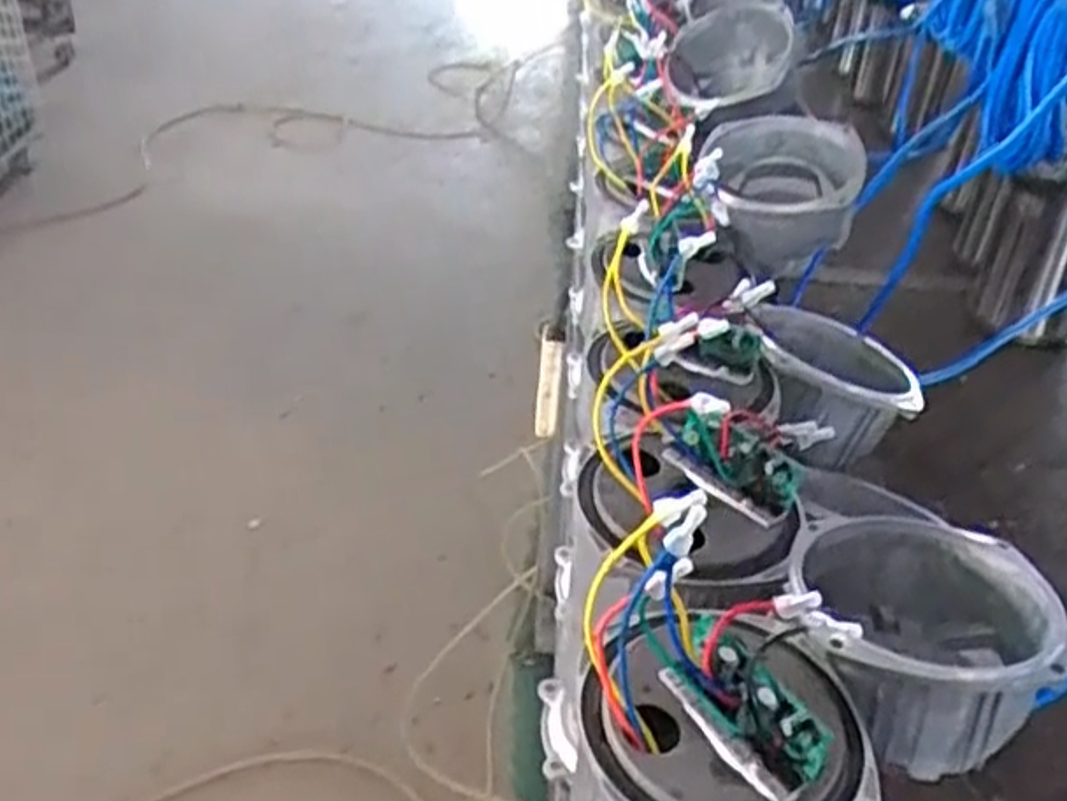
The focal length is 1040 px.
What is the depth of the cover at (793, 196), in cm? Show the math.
Endpoints: (698, 161), (867, 161)
Real span ≈ 14.1 cm
Apparent span = 867 - 698 = 169 px
Distance from the camera = focal length × real span / apparent span = 1040 × 14.1 / 169 = 86.8 cm
